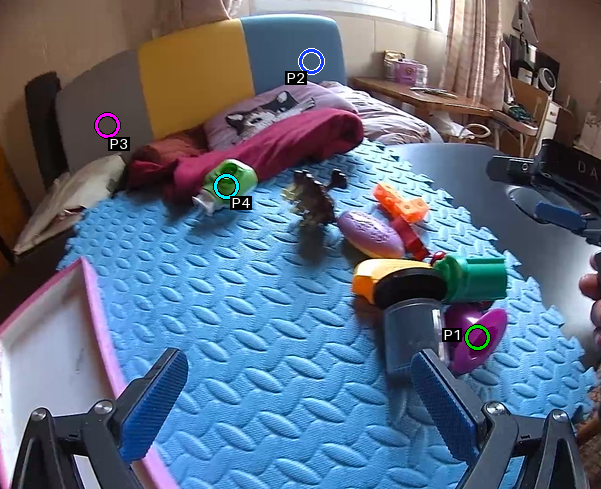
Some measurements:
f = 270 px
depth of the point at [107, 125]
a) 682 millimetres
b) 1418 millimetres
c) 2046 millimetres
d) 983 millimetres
a) 682 millimetres
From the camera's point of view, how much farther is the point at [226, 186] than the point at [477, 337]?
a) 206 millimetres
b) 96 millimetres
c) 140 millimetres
c) 140 millimetres
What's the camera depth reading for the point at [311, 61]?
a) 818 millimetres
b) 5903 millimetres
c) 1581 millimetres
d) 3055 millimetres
a) 818 millimetres
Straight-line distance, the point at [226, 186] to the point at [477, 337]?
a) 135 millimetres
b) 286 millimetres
b) 286 millimetres
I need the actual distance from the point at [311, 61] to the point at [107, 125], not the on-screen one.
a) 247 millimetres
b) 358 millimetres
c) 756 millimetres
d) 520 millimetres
c) 756 millimetres
